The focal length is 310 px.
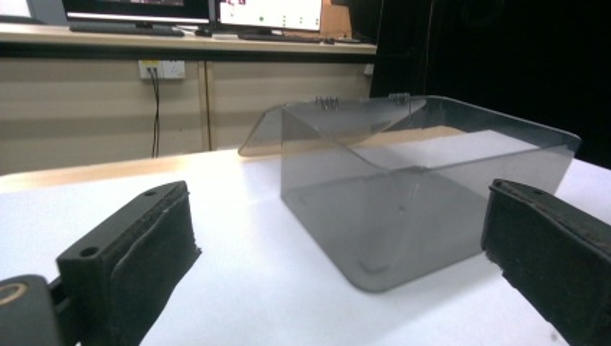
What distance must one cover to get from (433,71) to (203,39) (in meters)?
1.03

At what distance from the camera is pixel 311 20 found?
1.78m

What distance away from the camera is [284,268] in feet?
0.78

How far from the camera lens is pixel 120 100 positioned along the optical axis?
1.24 meters

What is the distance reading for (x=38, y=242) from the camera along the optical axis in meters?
0.24

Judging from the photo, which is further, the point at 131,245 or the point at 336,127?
the point at 336,127

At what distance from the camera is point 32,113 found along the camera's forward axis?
3.690ft

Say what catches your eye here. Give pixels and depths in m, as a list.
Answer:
- box (425, 188): 0.190 m

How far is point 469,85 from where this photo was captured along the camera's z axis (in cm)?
130.8

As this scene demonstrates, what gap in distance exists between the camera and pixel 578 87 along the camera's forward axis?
3.196ft

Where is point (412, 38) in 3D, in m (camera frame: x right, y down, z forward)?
(0.474, -0.589, 1.360)

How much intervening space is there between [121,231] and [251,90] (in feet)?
4.98

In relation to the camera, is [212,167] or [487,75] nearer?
[212,167]

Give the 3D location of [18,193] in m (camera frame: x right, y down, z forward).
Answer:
(-0.274, 0.020, 0.296)

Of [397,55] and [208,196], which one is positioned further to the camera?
[397,55]

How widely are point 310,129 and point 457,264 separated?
163 mm

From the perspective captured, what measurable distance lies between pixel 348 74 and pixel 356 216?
5.307 feet

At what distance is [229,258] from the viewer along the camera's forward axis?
0.24 meters
